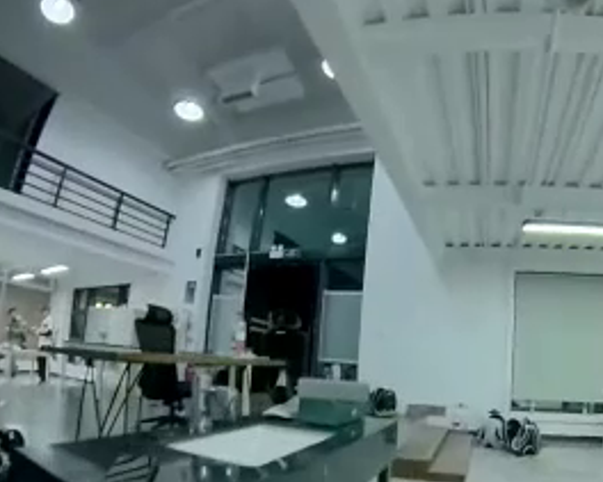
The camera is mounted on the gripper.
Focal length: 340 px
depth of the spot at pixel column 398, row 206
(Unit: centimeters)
570.3 cm

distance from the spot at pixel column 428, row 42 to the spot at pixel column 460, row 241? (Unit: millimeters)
3677 mm

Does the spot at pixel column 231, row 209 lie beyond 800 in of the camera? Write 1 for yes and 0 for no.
0

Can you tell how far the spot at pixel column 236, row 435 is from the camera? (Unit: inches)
33.9 in

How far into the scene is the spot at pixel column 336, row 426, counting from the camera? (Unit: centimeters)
97.6 cm

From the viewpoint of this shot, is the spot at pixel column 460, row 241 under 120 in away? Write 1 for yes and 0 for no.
0

